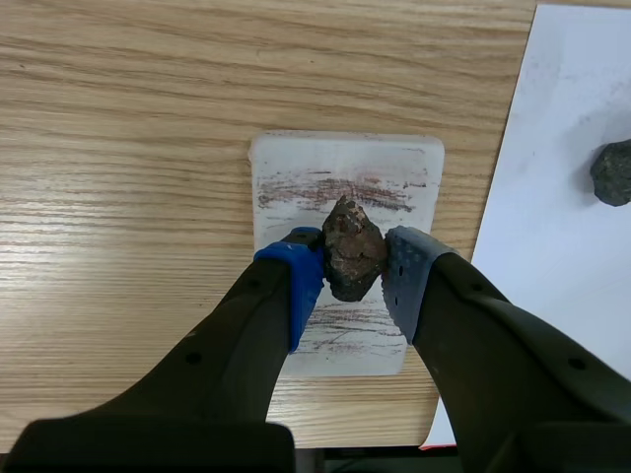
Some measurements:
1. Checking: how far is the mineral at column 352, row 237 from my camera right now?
13.5 cm
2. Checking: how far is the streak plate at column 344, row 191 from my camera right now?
12.7 cm
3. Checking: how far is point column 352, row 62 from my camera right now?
11.8 cm
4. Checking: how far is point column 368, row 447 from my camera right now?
21.0 cm
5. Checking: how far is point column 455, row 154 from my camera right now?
13.3 cm
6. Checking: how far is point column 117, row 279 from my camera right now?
14.9 cm
